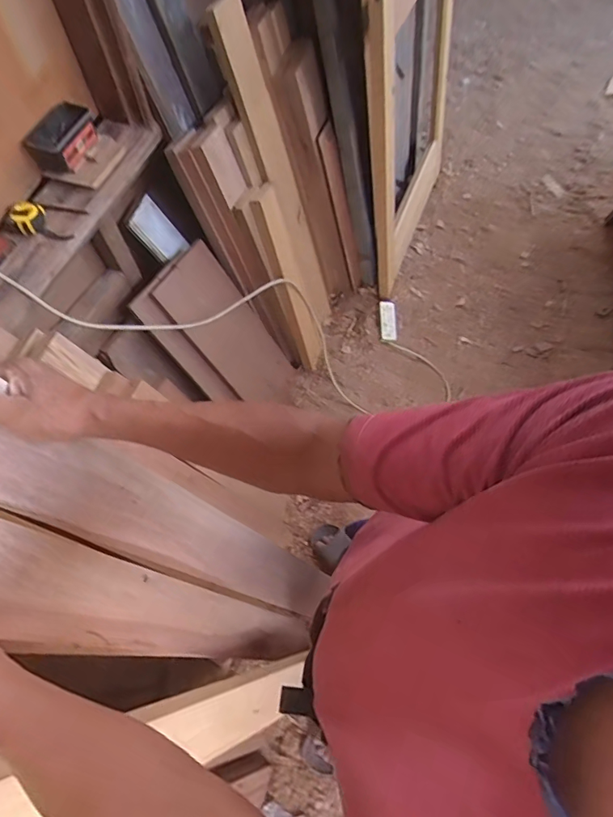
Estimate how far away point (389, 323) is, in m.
1.72
